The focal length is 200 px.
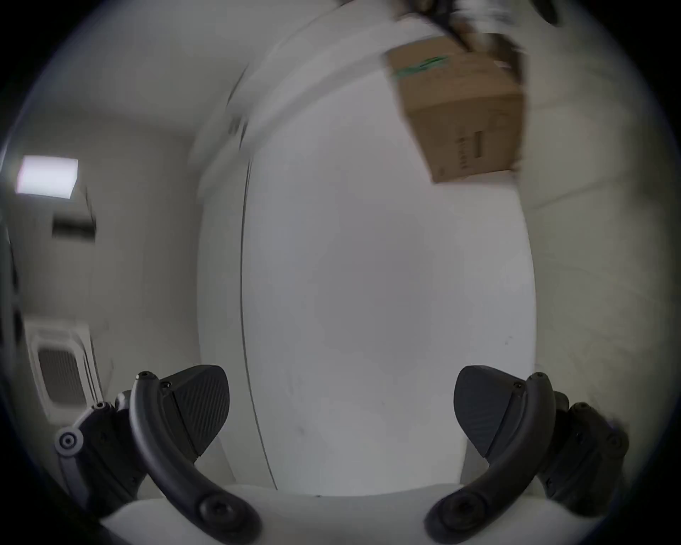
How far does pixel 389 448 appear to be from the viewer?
0.344m
